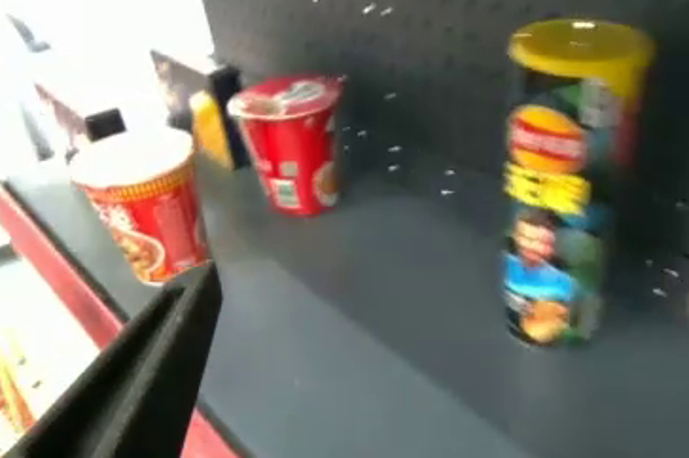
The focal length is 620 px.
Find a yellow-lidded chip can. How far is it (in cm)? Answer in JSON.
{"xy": [580, 57], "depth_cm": 32.2}
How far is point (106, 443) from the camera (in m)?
0.079
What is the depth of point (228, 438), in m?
0.400
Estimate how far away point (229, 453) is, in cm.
39.4
